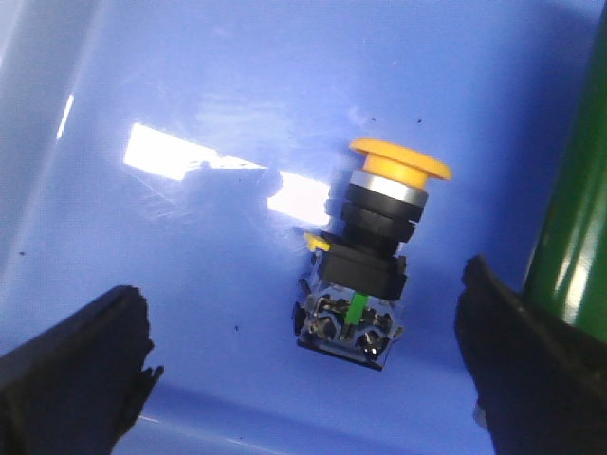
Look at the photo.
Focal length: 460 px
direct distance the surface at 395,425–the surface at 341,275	3.1 in
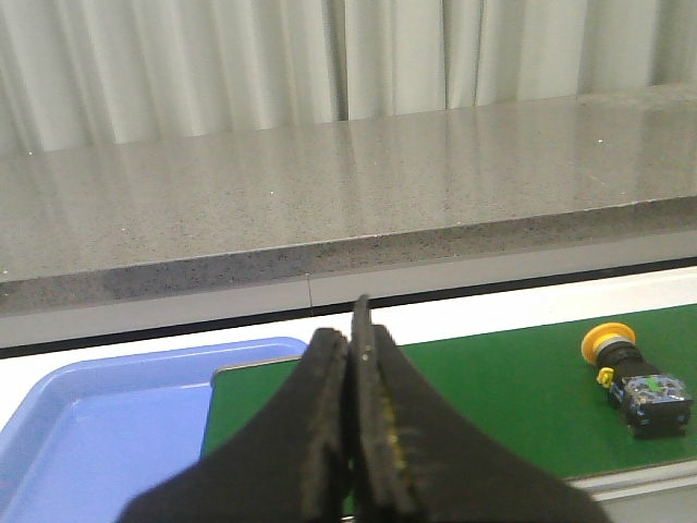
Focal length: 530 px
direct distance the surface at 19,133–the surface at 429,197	36.6 in
